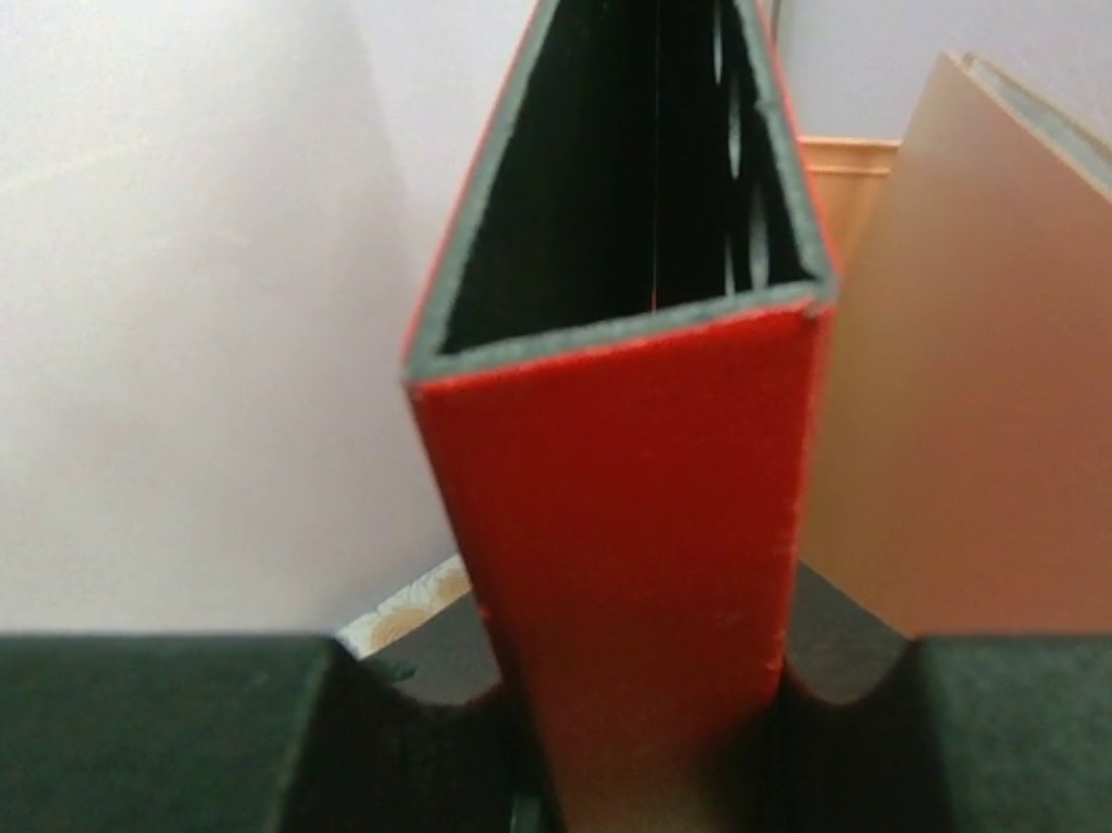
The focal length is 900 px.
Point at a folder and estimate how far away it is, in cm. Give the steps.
Location: (573, 457)
Edges: (410, 338), (812, 396)
Apparent size = √((812 − 410)² + (396 − 338)²) = 406 px
Physical size ≈ 2.2 cm
Depth = focal length × physical size / apparent size = 900 × 2.2 / 406 = 4.9 cm
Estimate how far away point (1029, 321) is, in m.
0.23
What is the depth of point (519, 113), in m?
0.07
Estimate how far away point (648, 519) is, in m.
0.05
